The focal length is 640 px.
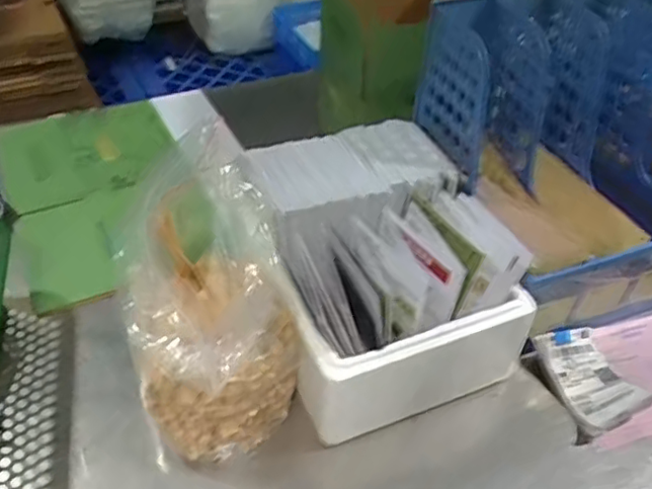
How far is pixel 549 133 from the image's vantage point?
2.418 feet

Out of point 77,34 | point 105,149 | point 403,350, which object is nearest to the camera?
point 403,350

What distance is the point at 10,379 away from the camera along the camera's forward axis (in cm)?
66.2

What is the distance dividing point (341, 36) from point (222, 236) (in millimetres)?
348

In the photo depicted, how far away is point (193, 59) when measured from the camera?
6.965ft

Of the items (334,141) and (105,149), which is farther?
(105,149)

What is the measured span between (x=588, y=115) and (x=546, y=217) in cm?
15.2

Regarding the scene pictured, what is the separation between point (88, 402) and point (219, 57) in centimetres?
168.6

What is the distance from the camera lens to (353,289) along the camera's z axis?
592 millimetres

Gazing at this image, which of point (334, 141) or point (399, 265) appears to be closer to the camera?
point (399, 265)

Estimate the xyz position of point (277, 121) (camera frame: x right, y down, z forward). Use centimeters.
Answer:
(-7.7, -19.6, 102.1)

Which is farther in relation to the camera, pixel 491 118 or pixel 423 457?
pixel 491 118

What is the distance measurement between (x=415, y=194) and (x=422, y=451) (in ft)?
0.827

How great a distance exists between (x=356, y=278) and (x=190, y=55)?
5.704ft

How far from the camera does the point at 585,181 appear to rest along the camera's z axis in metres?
0.727

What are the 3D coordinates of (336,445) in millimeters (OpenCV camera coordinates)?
(10, 196, 622)

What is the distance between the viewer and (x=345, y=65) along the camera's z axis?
2.660 feet

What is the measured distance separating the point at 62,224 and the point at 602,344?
0.661m

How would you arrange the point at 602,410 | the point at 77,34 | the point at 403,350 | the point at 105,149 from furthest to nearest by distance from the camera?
the point at 77,34
the point at 105,149
the point at 602,410
the point at 403,350

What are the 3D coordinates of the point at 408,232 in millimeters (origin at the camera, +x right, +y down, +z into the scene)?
(79, -12, 611)

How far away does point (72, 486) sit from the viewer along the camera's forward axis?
590mm

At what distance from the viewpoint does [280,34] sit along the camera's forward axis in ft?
6.538

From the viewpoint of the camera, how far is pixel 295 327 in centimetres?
58.4
